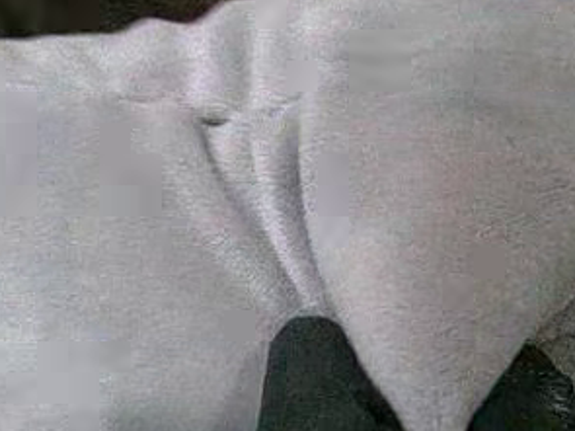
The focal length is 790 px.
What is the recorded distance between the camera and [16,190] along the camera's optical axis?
0.12 metres

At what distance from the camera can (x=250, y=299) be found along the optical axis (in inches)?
3.96

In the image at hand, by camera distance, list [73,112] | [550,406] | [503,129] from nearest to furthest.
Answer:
1. [550,406]
2. [503,129]
3. [73,112]

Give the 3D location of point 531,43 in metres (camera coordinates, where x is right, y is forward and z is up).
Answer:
(0.030, 0.098, 0.021)

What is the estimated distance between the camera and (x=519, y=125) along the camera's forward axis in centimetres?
8.7

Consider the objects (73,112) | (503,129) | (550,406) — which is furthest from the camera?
(73,112)

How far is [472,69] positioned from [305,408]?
0.05 meters

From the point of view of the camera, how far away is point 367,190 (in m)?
0.08

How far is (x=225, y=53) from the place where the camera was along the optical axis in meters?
0.12

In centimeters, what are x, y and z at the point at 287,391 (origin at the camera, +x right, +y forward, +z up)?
(0.0, 6.9, -1.6)

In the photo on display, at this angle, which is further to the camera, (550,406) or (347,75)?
(347,75)

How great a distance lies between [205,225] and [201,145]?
1.3 cm

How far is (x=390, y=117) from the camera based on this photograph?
0.301 ft

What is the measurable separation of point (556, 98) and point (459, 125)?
0.01 metres

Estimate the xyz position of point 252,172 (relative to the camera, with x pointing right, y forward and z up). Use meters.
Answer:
(-0.005, 0.108, 0.006)

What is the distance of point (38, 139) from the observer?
0.400ft

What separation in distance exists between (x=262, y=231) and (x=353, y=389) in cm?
4.0

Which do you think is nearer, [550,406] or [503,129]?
[550,406]

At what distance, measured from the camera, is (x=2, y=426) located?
108 mm

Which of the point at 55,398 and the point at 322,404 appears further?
the point at 55,398

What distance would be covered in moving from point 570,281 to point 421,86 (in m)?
0.03

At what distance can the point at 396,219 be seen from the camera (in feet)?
0.26
